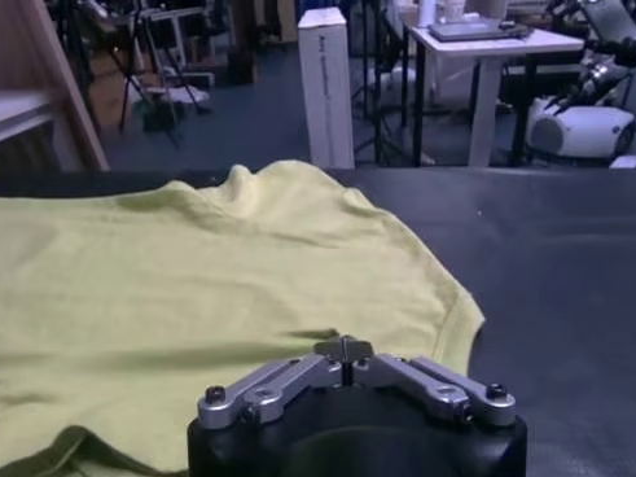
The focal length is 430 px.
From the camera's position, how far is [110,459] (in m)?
0.196

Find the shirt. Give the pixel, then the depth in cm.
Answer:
(162, 285), 31.7 cm

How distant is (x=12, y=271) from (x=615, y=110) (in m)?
2.855

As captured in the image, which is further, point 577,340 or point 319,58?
point 319,58

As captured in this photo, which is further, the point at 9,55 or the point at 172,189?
the point at 9,55

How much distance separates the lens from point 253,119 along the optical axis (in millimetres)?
3652

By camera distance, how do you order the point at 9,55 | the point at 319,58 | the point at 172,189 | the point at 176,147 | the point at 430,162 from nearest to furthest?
the point at 172,189
the point at 319,58
the point at 9,55
the point at 430,162
the point at 176,147

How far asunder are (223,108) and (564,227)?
4083 millimetres

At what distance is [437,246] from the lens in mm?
336

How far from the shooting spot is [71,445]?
0.196m

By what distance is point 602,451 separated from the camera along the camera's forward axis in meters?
0.186

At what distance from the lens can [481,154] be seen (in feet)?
4.443

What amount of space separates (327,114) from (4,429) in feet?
3.252

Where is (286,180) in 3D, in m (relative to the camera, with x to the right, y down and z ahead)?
(-0.033, -0.061, 0.454)

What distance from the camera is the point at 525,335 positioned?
249 mm

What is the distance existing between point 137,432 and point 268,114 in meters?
3.722

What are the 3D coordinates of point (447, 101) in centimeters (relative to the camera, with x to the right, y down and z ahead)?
(103.3, -108.7, 340.0)

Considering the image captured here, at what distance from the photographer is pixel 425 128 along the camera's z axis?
3.097m
